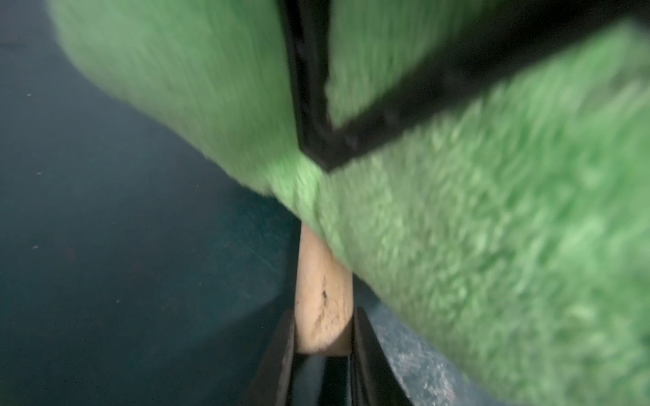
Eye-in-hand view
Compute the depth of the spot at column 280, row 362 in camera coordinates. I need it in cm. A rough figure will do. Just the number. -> 6
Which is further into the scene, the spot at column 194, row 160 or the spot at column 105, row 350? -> spot at column 194, row 160
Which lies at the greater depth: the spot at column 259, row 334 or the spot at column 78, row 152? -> spot at column 78, row 152
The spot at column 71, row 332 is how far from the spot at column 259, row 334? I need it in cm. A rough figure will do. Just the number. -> 7
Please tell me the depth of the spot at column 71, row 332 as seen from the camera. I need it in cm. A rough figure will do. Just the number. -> 8
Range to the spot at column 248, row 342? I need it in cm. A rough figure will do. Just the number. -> 9
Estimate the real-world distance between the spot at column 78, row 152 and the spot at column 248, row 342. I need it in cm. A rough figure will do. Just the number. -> 12
